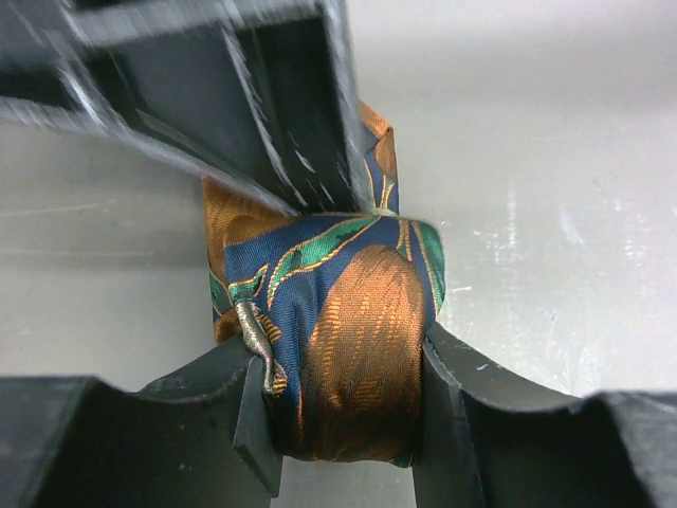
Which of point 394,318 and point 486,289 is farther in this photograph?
point 486,289

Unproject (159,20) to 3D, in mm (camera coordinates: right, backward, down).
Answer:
(-39, -86, -49)

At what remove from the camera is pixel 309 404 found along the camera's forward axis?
92 millimetres

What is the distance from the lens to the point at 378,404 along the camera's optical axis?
94 millimetres

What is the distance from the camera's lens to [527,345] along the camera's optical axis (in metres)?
0.159

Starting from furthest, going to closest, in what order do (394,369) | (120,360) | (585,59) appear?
1. (585,59)
2. (120,360)
3. (394,369)

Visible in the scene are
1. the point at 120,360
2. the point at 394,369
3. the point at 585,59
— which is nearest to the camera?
the point at 394,369

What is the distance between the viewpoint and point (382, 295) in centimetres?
9.9

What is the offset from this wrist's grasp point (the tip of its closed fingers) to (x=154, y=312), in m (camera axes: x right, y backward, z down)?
(-0.073, -0.009, 0.003)

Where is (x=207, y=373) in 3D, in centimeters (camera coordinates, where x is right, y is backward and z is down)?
(-2.7, -8.2, 2.3)

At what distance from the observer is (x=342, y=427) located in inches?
3.66

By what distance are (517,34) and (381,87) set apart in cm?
7.1

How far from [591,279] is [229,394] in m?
0.154

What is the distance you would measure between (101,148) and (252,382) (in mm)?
145

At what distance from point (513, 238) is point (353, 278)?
97 millimetres

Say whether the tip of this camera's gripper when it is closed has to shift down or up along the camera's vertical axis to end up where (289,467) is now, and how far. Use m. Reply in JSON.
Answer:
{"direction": "down", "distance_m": 0.057}

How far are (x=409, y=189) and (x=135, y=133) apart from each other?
4.28 inches

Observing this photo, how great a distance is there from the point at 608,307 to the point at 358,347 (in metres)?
0.123

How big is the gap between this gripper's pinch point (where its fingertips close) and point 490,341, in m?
0.058

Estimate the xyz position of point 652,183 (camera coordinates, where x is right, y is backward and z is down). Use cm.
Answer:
(13.2, -17.5, -3.0)

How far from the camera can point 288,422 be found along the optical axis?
0.307 feet

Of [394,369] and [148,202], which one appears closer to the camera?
[394,369]

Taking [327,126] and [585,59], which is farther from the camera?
[585,59]

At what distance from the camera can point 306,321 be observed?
9.5 centimetres

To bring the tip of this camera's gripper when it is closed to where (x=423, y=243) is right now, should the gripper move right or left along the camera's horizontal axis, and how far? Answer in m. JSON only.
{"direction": "right", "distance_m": 0.021}

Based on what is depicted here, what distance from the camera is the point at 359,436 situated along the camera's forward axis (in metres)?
0.095

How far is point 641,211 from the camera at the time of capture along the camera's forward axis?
0.172 m
